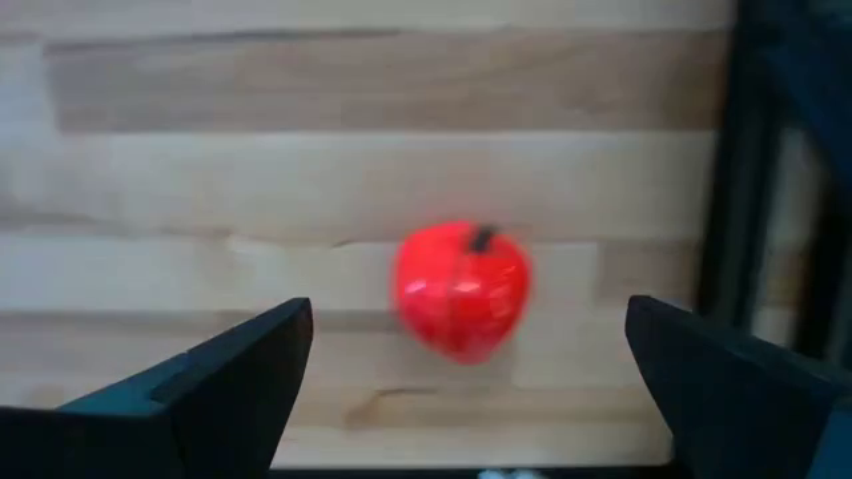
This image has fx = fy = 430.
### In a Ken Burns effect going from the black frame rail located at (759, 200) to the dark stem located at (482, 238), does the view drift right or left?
Left

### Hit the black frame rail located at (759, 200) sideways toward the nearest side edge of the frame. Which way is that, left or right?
Right

